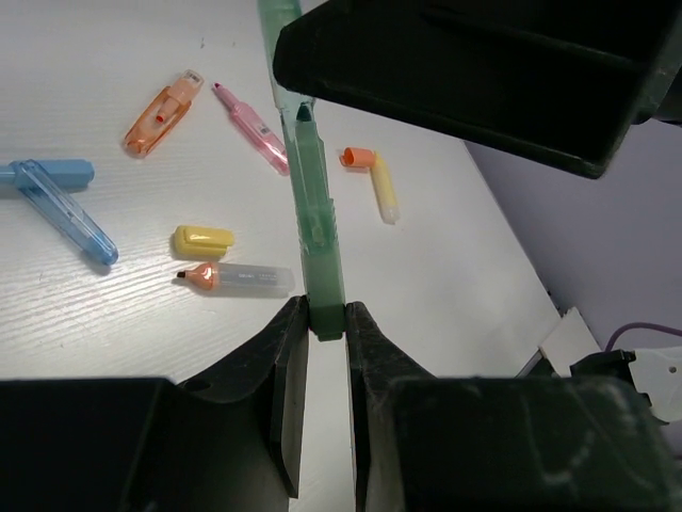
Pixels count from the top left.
**Question:** Depth check: which is nearer the camera, the blue highlighter seen at (59, 197) or the pink highlighter seen at (253, 128)?
A) the blue highlighter
B) the pink highlighter
**Answer:** A)

**Question:** What's the distance between point (532, 306) and the green highlighter seen at (318, 235)?
A) 62.0 centimeters
B) 100.8 centimeters
C) 23.5 centimeters
D) 38.2 centimeters
**Answer:** A)

**Question:** Guess how far point (504, 428) is from the lens.
A) 5.9 centimeters
B) 1.7 centimeters
C) 11.0 centimeters
D) 3.2 centimeters
**Answer:** D)

**Question:** Say the depth of the yellow cap seen at (203, 241).
A) 7.7 centimeters
B) 33.3 centimeters
C) 16.1 centimeters
**Answer:** B)

**Question:** So how far away from us is the green highlighter seen at (318, 235) in this picture?
A) 5.2 centimeters
B) 8.2 centimeters
C) 13.0 centimeters
**Answer:** C)

**Question:** What's the distance from my viewpoint to the yellow highlighter seen at (375, 181)?
A) 53.0 centimeters
B) 77.8 centimeters
**Answer:** A)

